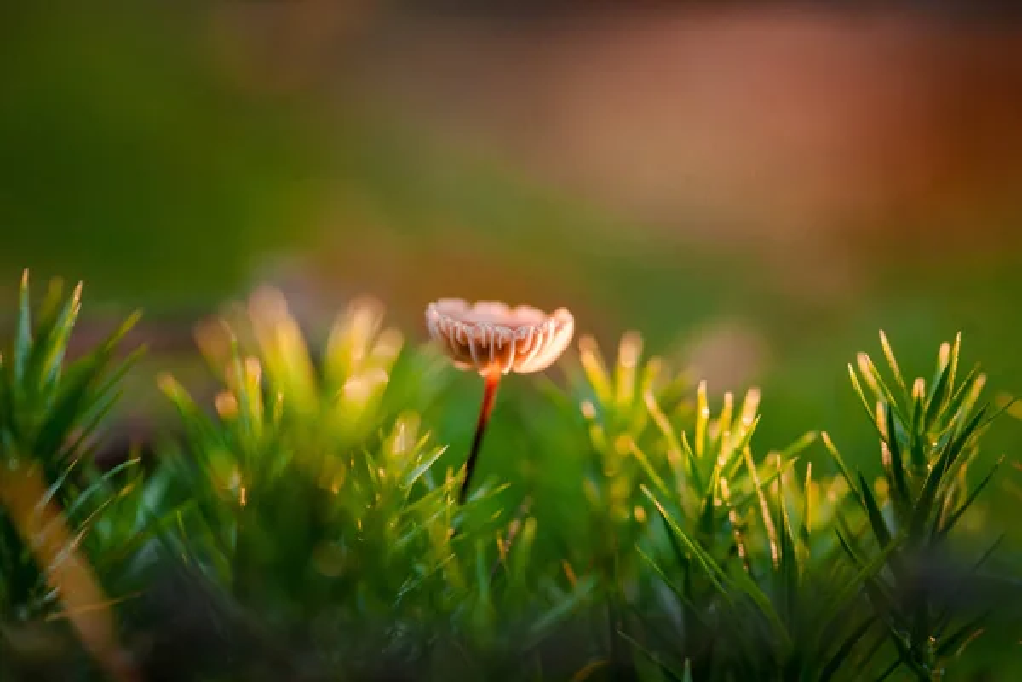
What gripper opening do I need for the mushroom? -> 1.1 centimeters, roughly.
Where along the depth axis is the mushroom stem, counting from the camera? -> Approximately 10.8 centimeters.
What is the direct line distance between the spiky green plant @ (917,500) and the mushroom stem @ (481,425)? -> Somewhere around 3.6 centimeters.
